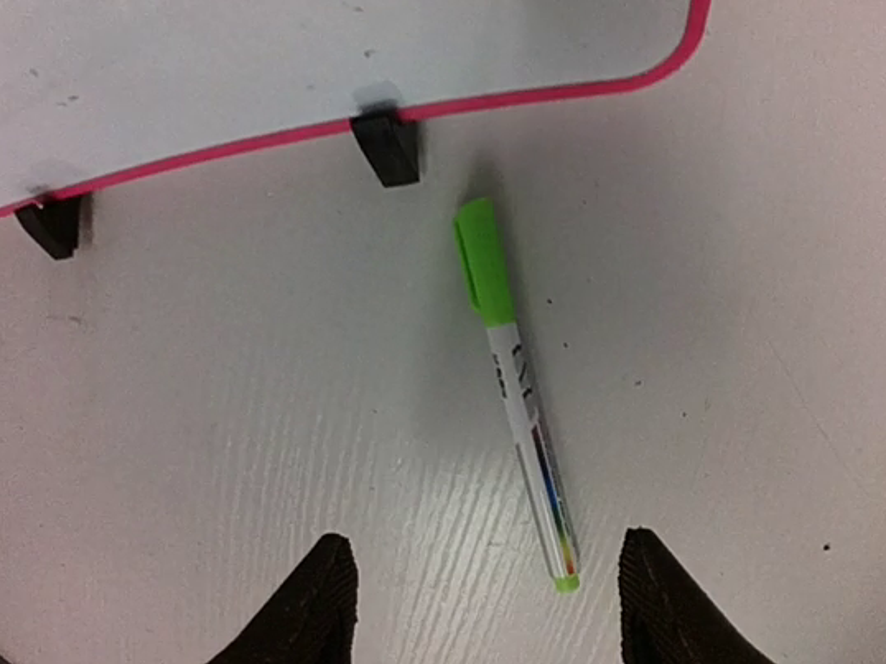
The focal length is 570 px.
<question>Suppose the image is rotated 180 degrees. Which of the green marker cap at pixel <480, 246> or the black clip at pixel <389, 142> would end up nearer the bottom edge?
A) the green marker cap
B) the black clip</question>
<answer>B)</answer>
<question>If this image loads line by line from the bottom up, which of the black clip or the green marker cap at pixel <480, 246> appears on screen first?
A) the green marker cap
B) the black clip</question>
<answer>A)</answer>
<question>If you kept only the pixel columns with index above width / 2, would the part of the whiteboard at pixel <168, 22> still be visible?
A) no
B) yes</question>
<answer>A)</answer>
